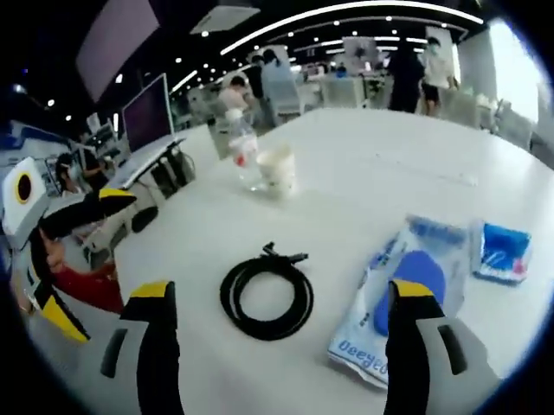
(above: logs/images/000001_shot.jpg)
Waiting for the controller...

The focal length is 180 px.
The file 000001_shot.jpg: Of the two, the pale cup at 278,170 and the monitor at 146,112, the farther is the monitor.
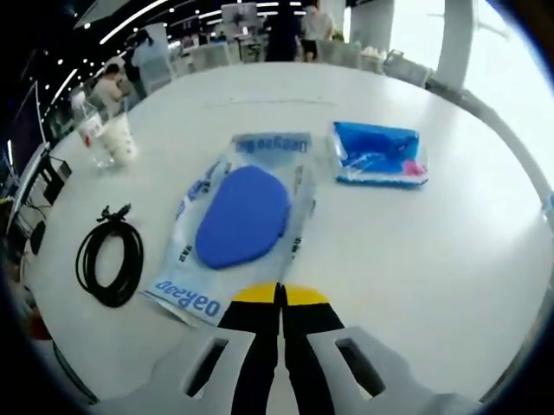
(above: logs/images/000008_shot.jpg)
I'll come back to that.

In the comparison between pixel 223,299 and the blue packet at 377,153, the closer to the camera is pixel 223,299.
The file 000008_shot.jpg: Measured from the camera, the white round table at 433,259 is 129 mm away.
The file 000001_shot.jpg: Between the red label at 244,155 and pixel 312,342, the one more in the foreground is pixel 312,342.
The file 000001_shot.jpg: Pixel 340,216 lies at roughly 274 mm from the camera.
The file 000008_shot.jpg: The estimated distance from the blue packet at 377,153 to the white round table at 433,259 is 140 mm.
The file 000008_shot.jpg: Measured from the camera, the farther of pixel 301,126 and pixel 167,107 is pixel 167,107.
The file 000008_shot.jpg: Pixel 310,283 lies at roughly 129 mm from the camera.
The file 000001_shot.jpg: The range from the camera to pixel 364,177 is 337 mm.
